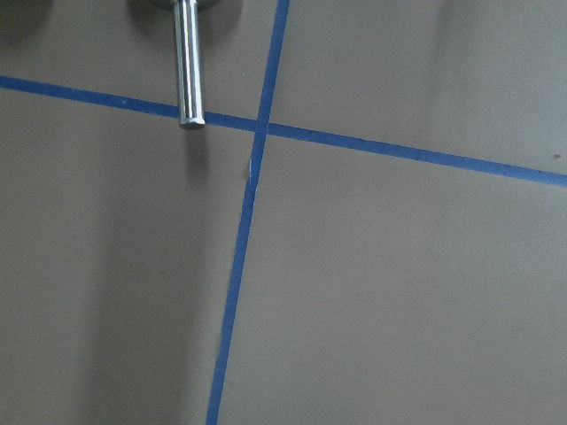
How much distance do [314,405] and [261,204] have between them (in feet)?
0.601

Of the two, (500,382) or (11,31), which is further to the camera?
(500,382)

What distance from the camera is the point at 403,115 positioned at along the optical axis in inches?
13.91

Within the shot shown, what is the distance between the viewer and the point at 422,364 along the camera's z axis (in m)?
0.362

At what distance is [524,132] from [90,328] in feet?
1.356

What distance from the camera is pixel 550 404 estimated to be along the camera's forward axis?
36.7 cm

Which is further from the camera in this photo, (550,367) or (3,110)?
(550,367)

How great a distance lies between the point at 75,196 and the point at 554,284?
425mm

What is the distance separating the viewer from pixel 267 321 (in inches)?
14.05

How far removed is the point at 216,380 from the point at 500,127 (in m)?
0.331

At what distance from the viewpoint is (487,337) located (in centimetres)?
36.3

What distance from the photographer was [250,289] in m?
0.356

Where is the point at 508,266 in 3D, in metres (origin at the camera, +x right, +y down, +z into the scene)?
(0.198, 0.048, 0.361)

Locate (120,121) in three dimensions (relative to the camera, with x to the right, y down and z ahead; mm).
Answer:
(-139, -76, 347)

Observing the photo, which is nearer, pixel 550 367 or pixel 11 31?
pixel 11 31

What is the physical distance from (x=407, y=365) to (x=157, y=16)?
370 mm

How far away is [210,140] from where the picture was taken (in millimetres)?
350

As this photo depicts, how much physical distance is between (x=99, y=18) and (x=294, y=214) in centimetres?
23.3

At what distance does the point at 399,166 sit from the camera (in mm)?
355

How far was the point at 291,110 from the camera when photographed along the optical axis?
350mm

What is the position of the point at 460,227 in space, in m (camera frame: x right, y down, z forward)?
(0.154, 0.014, 0.358)
